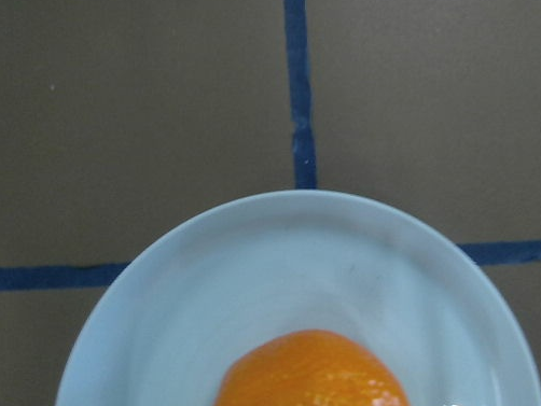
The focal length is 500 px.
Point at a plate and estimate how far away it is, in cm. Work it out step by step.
Pixel: (265, 266)
Edge pixels: (98, 302), (504, 302)
Span in the image = 504 − 98 = 406 px
Physical span ≈ 15.9 cm
Distance from the camera = focal length × physical span ÷ span in the image = 500 × 15.9 ÷ 406 = 19.6 cm
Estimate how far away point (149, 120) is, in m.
0.225
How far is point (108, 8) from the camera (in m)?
0.231
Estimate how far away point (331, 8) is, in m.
0.233
